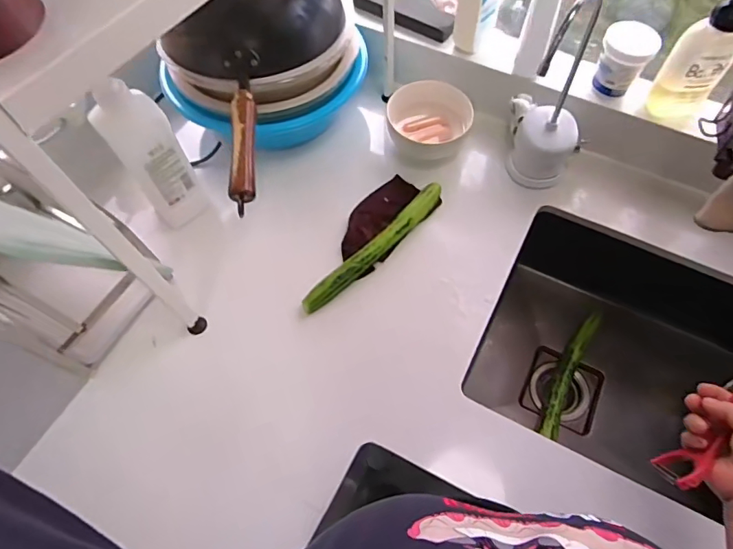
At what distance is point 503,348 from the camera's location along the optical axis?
2.852 feet

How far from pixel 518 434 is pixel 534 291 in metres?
0.381

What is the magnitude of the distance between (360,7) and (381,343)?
0.614 metres

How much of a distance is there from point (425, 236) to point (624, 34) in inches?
16.83

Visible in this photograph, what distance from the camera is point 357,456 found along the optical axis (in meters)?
0.606

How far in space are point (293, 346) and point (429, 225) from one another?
312 millimetres

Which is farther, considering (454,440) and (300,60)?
(300,60)

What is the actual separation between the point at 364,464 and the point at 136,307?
0.393 meters

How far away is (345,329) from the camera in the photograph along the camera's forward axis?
2.302ft

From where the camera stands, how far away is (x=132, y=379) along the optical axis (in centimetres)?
65.5

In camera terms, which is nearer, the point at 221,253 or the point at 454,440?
the point at 454,440

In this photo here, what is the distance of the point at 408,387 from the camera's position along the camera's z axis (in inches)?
25.47

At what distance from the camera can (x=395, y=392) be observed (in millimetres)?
645

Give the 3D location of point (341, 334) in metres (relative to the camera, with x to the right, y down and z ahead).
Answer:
(-0.035, 0.089, 0.695)

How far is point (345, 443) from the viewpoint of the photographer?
62.2 centimetres

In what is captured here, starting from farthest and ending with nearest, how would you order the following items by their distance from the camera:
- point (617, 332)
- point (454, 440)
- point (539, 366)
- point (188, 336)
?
point (617, 332), point (539, 366), point (188, 336), point (454, 440)

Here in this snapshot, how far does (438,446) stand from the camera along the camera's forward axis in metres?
0.612

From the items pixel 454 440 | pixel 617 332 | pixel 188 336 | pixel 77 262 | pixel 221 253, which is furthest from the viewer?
pixel 617 332

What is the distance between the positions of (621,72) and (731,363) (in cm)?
59.3

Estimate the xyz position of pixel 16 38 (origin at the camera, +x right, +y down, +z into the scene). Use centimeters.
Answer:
(-26.6, -18.0, 37.2)

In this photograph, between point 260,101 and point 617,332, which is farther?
point 617,332

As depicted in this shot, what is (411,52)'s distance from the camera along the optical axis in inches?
32.93

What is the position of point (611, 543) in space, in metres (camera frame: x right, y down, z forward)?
(0.163, 0.179, 0.302)
